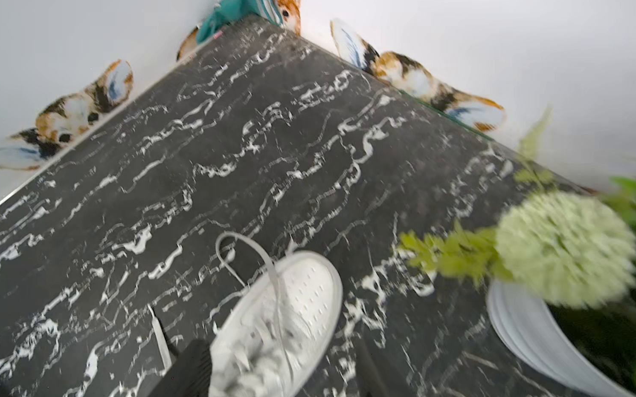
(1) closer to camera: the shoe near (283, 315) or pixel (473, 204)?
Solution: the shoe near (283, 315)
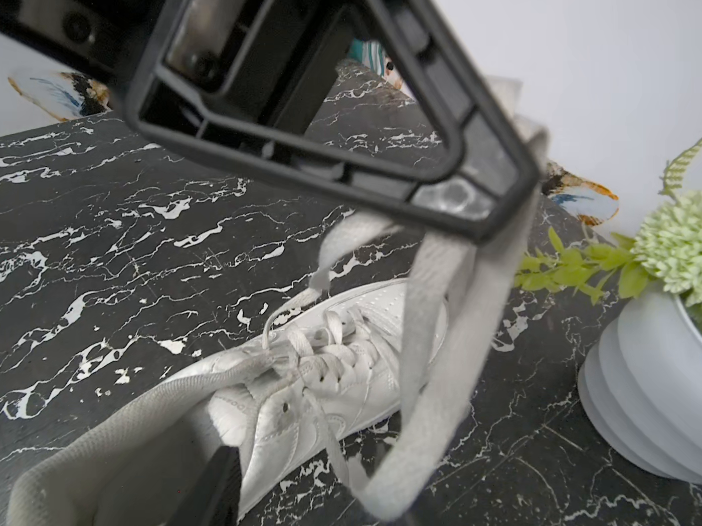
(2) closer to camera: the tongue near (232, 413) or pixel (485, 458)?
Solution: the tongue near (232, 413)
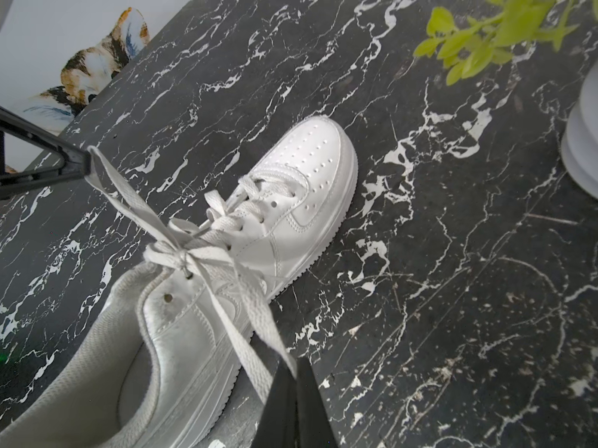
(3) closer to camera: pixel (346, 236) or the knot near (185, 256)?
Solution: the knot near (185, 256)
